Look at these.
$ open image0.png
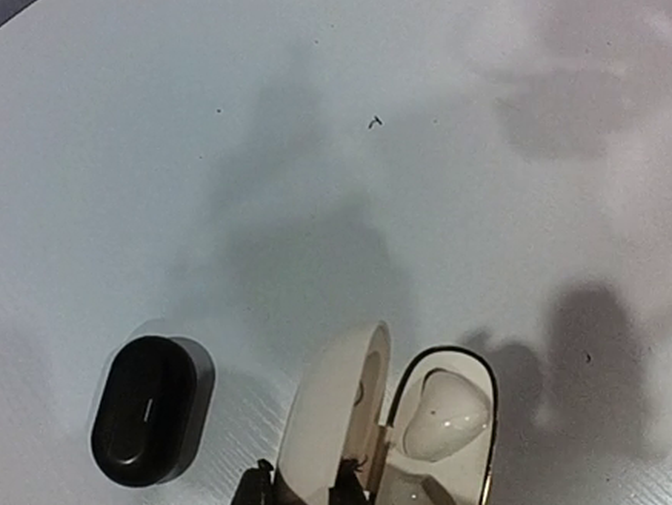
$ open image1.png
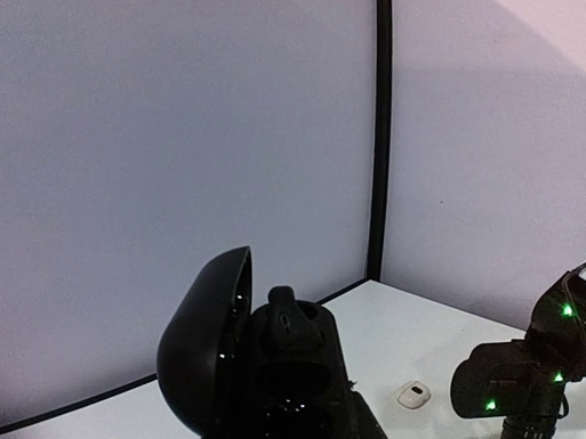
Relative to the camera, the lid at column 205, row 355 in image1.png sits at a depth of 8cm.
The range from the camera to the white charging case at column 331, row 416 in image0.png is 10cm.
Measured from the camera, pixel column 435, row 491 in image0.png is 11cm away.
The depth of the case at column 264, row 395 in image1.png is 8cm.
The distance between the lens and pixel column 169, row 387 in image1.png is 7cm.
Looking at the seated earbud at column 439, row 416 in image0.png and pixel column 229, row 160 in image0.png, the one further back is pixel column 229, row 160 in image0.png.
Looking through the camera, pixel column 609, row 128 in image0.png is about 28cm away.
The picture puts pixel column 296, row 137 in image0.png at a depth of 29cm.
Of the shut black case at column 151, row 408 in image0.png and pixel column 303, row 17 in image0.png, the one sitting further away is pixel column 303, row 17 in image0.png.
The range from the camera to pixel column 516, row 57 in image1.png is 68cm.
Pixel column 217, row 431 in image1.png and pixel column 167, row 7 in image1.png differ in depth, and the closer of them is pixel column 217, row 431 in image1.png.
